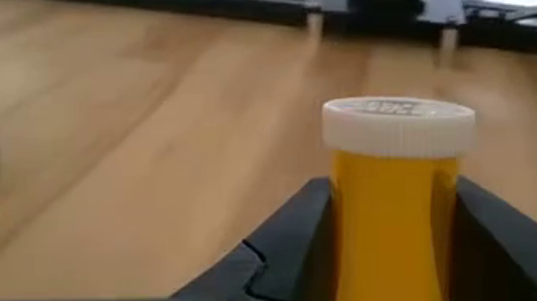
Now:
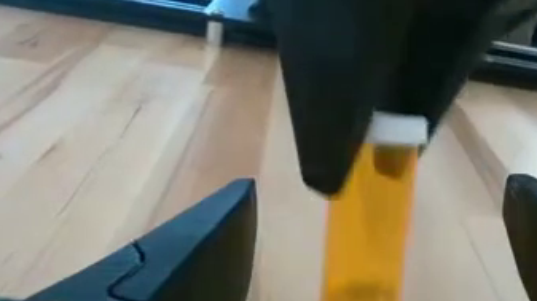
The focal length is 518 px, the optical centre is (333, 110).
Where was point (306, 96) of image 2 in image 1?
moved
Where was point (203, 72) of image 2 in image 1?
[302, 67]
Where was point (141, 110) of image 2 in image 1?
[243, 109]
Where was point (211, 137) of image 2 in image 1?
[303, 135]
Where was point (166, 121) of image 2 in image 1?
[264, 119]
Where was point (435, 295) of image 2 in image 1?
hidden
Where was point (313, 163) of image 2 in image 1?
moved
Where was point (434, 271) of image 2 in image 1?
hidden
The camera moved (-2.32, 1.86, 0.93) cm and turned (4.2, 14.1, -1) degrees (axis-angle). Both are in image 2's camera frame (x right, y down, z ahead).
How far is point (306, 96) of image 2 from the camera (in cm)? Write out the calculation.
Same point in image 1: it moved, so can't triangulate
Depth ≈ 12.7 cm
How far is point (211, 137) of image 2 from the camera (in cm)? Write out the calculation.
Same point in image 1: (303, 135)
Lens distortion: small
Without the rotation = (303, 135) rotated by (-4.2, -14.1, 1) degrees = (169, 174)
Parallax in x = 169 - 211 = -42 px
Pixels from centre = 169 - 333 = -164 px
Depth = (focal length * move right - pixels from centre * move ahead) / parallax = (518 * (-2.32) - (-164) * 0.93) / (-42) = (-1201.76 - (-152.52)) / (-42) = -1049.24 / (-42) = 25.0 cm
